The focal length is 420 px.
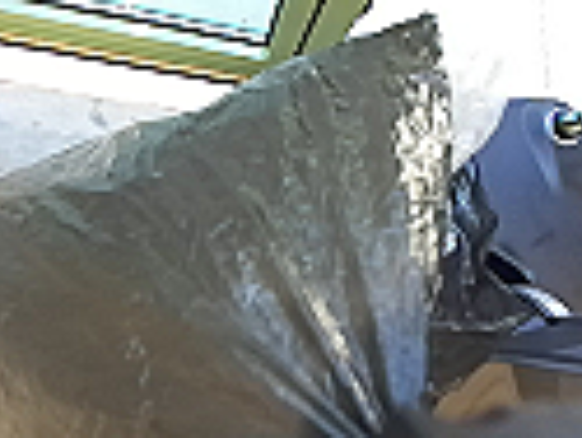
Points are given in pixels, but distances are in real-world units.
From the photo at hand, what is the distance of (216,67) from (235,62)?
37 mm

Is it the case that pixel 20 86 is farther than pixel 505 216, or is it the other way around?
pixel 20 86

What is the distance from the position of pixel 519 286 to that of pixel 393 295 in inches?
15.71

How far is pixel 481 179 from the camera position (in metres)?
0.546

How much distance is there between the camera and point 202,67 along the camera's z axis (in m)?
0.786

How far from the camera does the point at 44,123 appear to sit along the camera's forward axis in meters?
0.693

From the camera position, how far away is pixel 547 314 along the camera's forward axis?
36.2 cm

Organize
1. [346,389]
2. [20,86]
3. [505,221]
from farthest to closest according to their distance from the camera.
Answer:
[20,86] > [505,221] > [346,389]

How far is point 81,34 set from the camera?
0.738 meters

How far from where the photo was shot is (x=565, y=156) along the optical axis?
1.900 ft

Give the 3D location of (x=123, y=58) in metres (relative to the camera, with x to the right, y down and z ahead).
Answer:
(-0.306, -0.293, 0.753)

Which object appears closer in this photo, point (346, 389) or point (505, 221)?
point (346, 389)

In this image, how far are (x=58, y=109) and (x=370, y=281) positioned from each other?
2.453 feet

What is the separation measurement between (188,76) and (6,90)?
308 millimetres

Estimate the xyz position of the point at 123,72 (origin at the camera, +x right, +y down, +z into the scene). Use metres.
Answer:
(-0.303, -0.265, 0.746)

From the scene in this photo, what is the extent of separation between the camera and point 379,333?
11.9 cm

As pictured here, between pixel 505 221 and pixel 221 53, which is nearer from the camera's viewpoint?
pixel 505 221

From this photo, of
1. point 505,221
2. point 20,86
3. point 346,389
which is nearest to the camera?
point 346,389

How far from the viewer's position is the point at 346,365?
0.384 feet

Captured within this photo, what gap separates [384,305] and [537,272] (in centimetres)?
48.4

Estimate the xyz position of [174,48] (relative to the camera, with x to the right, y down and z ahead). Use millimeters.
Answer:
(-217, -317, 775)

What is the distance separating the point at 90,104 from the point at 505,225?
67.1 cm

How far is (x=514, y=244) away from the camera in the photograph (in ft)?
1.723
